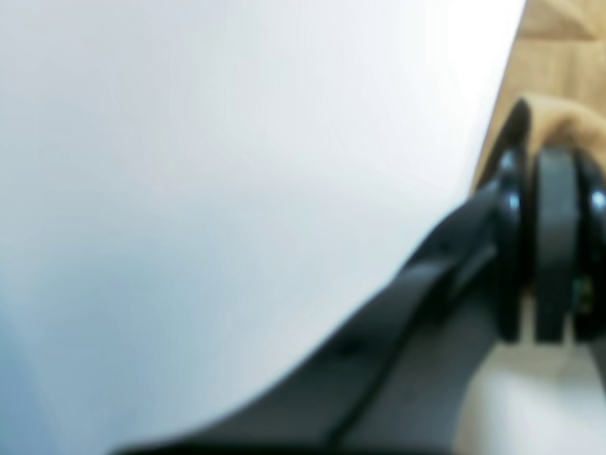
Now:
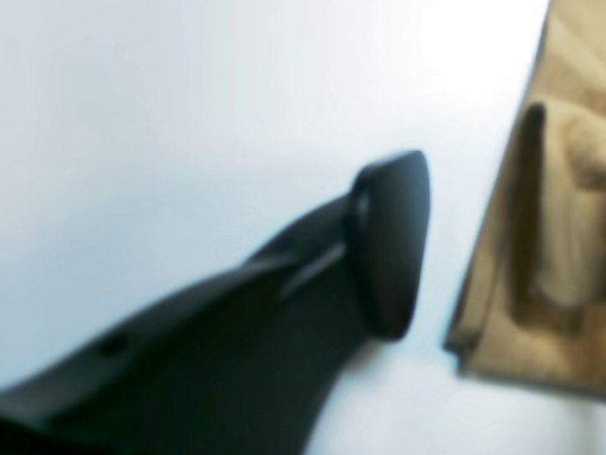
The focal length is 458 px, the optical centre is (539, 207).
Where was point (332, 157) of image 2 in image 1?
[384, 72]
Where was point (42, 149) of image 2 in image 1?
[198, 68]
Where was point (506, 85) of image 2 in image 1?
[504, 20]
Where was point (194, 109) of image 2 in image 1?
[295, 41]
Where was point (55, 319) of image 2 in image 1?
[197, 183]
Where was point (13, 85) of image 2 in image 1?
[184, 28]
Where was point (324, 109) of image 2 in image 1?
[379, 39]
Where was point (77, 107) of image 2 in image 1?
[222, 41]
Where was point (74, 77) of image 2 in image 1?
[221, 22]
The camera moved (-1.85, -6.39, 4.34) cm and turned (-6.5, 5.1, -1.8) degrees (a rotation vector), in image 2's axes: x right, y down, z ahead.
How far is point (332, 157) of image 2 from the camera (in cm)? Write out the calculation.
Same point in image 1: (384, 72)
Lens distortion: small
Without the rotation = (384, 72) rotated by (6.5, -5.1, 1.8) degrees = (335, 1)
Shift in y = 1 - 157 = -156 px
Pixels from centre = 1 - 207 = -206 px
Depth = (focal length * move down - pixels from centre * move ahead) / shift = (458 * (-6.39) - (-206) * 4.34) / (-156) = (-2926.62 - (-894.04)) / (-156) = -2032.58 / (-156) = 13.0 cm
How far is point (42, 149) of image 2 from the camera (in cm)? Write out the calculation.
Same point in image 1: (198, 68)
Lens distortion: too large to triangulate
Depth ≈ 11.7 cm
